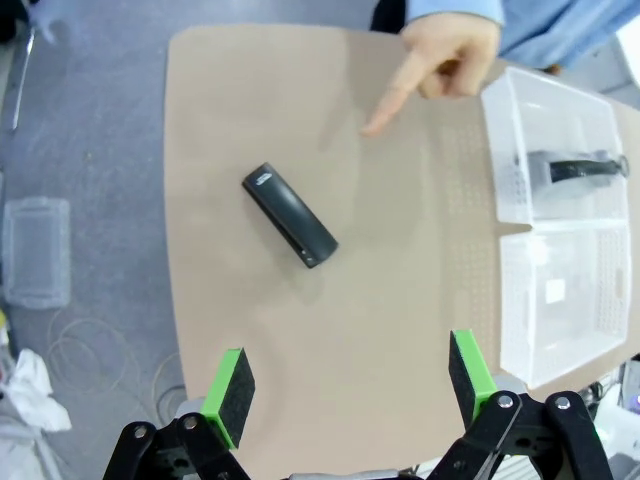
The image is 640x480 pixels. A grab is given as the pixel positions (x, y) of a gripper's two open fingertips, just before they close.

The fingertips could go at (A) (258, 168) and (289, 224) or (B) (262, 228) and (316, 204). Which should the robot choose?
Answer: B

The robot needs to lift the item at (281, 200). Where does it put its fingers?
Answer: [[268, 230], [306, 198]]

